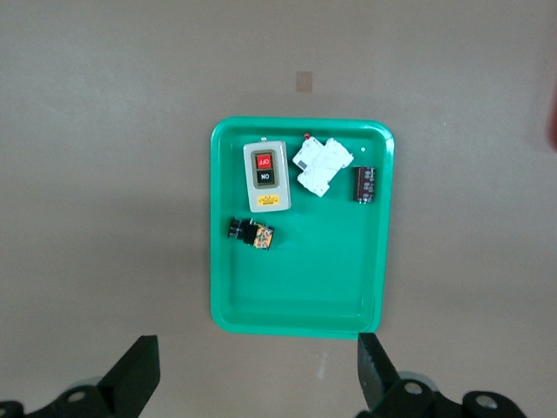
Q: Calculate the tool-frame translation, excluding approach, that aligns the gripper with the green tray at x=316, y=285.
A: Shift 65 mm right and 84 mm down.
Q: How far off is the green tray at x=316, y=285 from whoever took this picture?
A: 532 mm.
